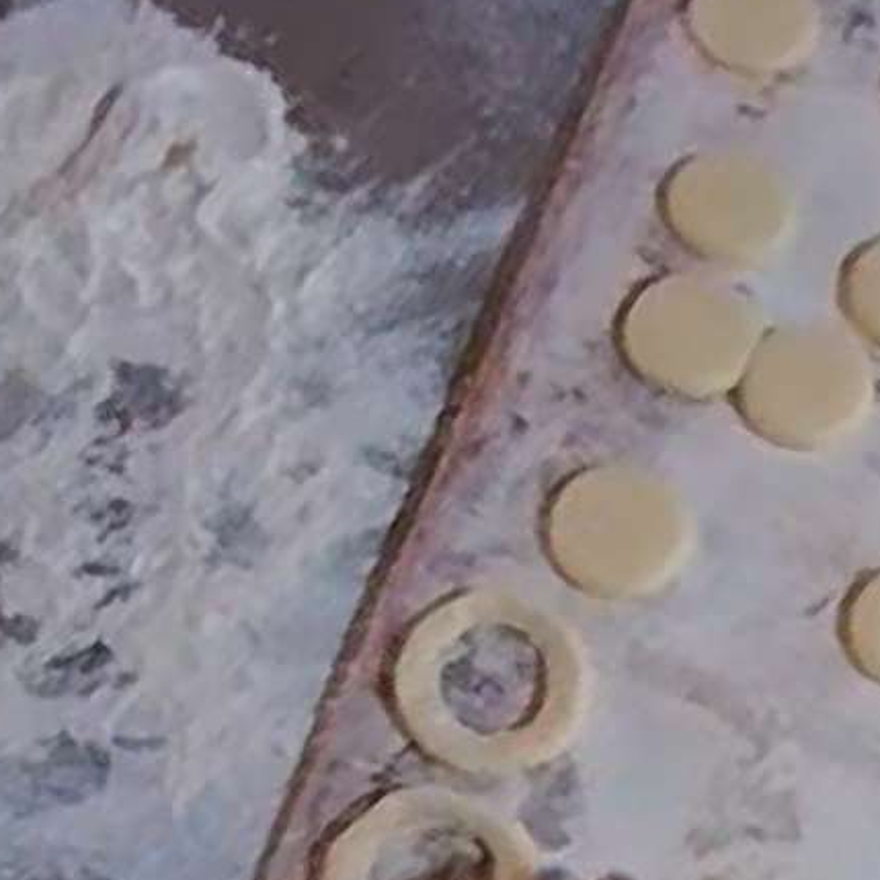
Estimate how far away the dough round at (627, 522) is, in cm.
55.5
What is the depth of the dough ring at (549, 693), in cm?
53.7
